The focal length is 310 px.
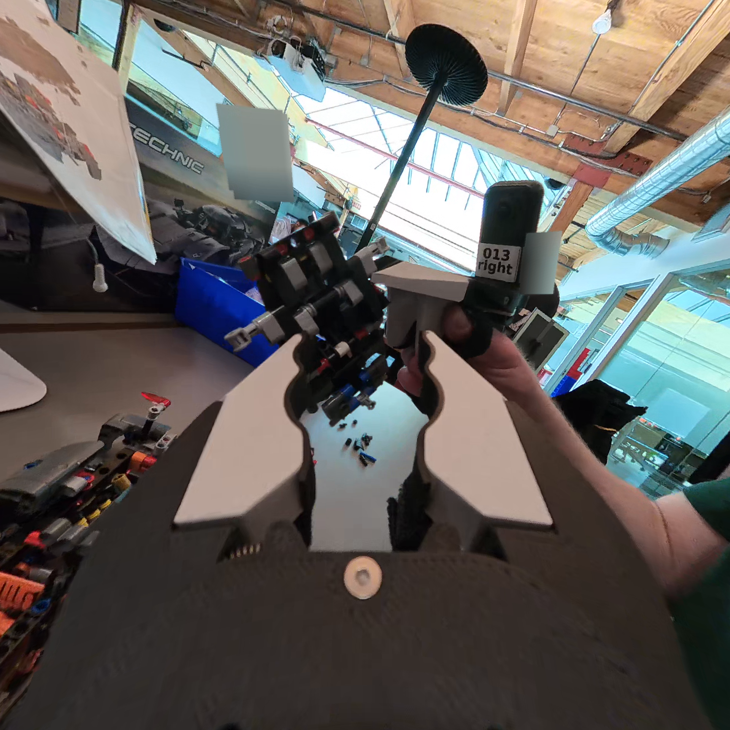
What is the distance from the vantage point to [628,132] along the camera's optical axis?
2.943 meters

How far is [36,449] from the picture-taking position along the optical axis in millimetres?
221

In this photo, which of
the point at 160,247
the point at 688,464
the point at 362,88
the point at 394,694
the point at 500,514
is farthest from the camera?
the point at 362,88

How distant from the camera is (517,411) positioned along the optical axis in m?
0.087

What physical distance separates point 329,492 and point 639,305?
4.624m

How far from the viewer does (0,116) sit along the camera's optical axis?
0.542 ft

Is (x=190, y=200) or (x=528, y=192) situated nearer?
(x=528, y=192)

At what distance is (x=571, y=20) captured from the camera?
2525mm

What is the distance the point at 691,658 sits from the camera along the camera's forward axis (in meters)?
0.223

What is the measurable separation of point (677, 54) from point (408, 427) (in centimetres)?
365.1

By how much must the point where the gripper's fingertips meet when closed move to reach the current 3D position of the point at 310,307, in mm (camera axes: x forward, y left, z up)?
(2, 28, 14)

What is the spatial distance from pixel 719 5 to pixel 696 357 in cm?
289.7

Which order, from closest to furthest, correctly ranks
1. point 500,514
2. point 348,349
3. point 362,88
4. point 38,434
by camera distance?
point 500,514 < point 348,349 < point 38,434 < point 362,88

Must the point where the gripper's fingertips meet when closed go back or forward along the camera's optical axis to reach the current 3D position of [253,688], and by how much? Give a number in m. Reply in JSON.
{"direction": "back", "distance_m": 0.113}

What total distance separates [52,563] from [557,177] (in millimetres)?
4763

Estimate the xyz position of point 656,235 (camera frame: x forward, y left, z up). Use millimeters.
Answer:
(4128, -3923, 1750)

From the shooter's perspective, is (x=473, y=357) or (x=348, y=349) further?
(x=473, y=357)

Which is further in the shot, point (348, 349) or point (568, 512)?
point (348, 349)

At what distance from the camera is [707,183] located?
3.144 m

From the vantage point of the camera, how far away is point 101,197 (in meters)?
0.272

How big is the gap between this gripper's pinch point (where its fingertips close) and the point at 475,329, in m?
0.095

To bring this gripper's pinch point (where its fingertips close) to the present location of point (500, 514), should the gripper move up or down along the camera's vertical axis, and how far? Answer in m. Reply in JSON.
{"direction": "down", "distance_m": 0.046}

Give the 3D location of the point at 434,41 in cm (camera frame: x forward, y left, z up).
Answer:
(126.7, -28.7, 134.0)

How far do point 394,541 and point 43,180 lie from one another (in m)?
0.411

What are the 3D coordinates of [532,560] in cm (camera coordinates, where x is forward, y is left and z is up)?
(5.5, -3.0, -3.5)

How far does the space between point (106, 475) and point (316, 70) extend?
203.30 inches

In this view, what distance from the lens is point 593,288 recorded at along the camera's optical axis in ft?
16.133
